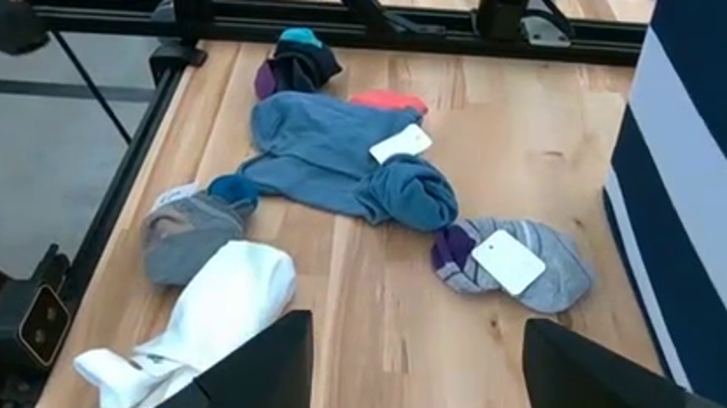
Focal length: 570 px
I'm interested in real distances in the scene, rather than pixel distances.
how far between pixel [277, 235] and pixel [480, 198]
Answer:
7.4 in
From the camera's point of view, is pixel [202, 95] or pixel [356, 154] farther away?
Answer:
Pixel [202, 95]
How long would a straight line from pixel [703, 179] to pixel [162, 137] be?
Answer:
18.4 in
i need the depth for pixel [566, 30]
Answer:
27.5 in
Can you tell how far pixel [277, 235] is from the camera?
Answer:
18.9 in
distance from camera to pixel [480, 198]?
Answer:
20.6 in
